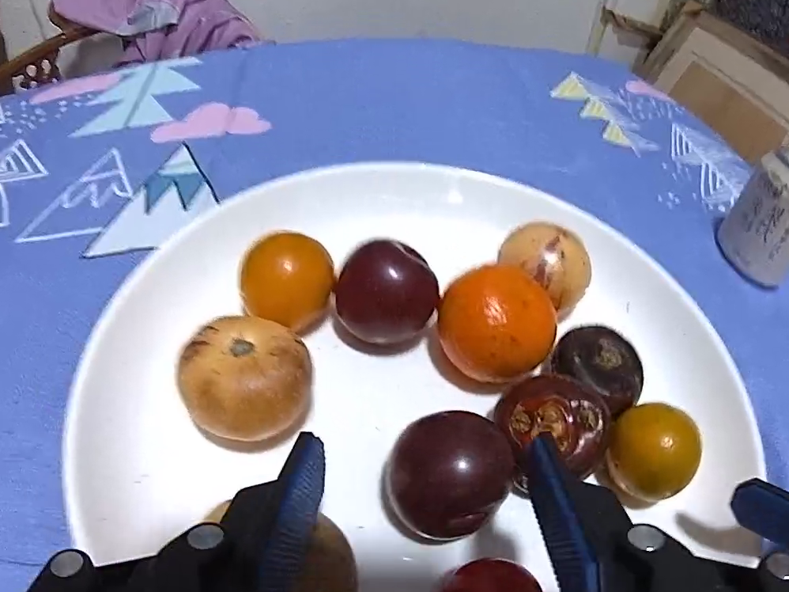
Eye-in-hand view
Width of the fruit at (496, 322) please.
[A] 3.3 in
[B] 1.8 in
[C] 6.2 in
[B]
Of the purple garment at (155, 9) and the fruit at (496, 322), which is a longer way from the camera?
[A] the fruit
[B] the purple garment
[B]
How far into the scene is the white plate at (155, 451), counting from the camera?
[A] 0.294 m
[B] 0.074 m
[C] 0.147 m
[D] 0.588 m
[C]
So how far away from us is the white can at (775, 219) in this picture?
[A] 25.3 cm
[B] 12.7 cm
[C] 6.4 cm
[A]
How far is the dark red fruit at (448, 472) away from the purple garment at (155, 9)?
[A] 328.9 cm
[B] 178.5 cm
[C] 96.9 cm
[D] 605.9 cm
[C]
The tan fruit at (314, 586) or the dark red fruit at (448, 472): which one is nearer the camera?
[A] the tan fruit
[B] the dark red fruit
[A]
